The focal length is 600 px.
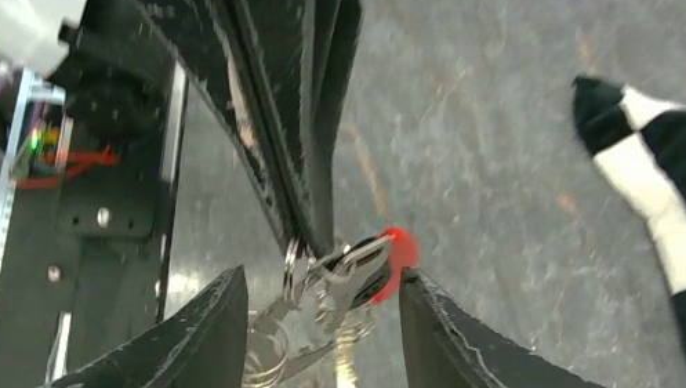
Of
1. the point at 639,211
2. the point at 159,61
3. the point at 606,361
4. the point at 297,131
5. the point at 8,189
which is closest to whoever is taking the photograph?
the point at 297,131

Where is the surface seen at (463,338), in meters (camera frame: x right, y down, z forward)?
(0.020, 0.024, 0.098)

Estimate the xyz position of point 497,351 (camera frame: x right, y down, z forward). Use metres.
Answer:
(0.024, 0.025, 0.093)

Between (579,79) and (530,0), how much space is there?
0.10 meters

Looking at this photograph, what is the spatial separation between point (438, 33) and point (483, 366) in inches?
20.16

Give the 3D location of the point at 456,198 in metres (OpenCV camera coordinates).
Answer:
(0.096, 0.004, 0.510)

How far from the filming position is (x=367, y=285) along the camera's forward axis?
19.0cm

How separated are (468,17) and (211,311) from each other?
20.53 inches

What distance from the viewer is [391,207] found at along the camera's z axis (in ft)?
1.63

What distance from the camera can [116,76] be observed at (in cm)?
35.0

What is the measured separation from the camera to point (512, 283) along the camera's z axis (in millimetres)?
493

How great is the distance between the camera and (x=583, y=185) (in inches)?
21.14

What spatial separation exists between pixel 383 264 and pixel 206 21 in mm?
99

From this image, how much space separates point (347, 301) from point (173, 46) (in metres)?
0.09

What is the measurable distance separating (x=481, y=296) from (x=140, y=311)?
26.6 cm

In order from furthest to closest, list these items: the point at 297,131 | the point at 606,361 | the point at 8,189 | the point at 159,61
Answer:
1. the point at 606,361
2. the point at 8,189
3. the point at 159,61
4. the point at 297,131

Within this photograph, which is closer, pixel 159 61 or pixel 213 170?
pixel 159 61

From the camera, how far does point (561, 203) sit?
1.727 feet

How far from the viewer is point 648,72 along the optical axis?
594 millimetres

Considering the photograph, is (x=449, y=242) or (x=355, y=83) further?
(x=355, y=83)

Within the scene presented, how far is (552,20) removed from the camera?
0.59 metres

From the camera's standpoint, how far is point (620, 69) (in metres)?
0.59

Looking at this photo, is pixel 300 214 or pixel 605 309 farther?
pixel 605 309
